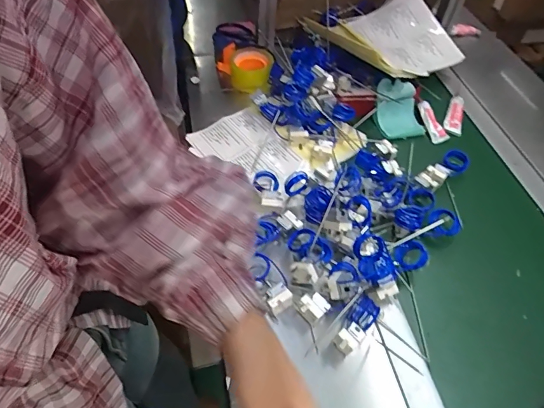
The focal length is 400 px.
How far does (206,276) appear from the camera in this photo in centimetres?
30.4

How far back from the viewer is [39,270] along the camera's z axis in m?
0.22

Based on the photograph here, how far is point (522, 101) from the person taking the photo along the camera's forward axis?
3.934 feet

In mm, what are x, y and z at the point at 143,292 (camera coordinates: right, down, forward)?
(-103, 70, 316)

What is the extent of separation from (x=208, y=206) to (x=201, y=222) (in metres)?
0.01

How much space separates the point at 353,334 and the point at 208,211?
311 mm

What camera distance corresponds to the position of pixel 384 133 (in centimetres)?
84.4

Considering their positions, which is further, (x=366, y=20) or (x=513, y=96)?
(x=513, y=96)

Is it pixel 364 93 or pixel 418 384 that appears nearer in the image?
pixel 418 384

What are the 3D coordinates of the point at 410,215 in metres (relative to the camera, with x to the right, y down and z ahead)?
(0.226, 0.019, 0.646)

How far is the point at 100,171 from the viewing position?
0.896 ft

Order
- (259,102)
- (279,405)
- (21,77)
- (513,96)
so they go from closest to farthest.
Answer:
(21,77) < (279,405) < (259,102) < (513,96)

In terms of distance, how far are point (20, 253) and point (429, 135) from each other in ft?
2.67

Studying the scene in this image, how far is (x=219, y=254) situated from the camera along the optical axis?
1.044 ft

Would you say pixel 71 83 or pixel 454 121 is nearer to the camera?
pixel 71 83

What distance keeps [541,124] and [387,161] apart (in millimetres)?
790

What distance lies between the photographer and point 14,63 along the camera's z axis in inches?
8.81

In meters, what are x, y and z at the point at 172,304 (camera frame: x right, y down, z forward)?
(-0.080, 0.081, 0.319)

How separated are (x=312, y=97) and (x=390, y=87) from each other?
182mm

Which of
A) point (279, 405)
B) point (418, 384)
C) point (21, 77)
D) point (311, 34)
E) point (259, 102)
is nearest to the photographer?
point (21, 77)

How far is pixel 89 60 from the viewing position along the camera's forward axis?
269 millimetres

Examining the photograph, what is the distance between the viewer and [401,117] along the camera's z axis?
2.758 feet

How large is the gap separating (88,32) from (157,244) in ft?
0.49
